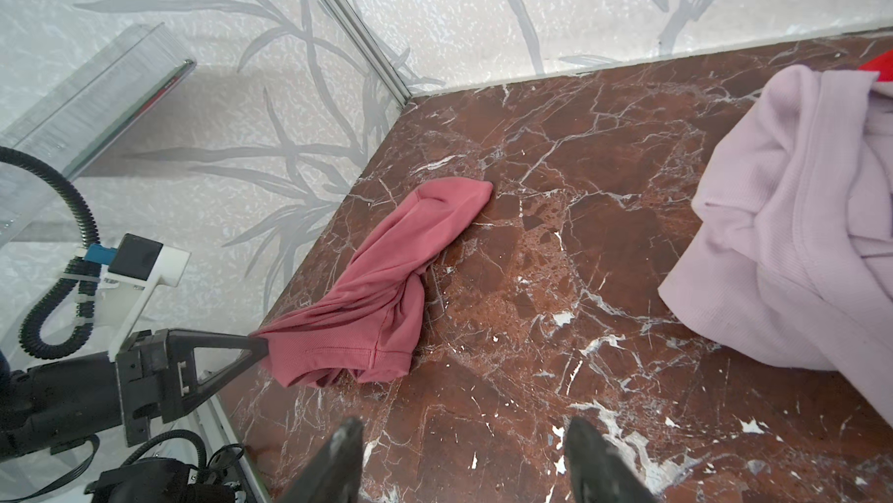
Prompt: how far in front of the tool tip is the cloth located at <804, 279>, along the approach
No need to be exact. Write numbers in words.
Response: One hundred eleven millimetres

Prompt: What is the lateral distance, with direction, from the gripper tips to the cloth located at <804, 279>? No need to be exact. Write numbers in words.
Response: Right two hundred seventeen millimetres

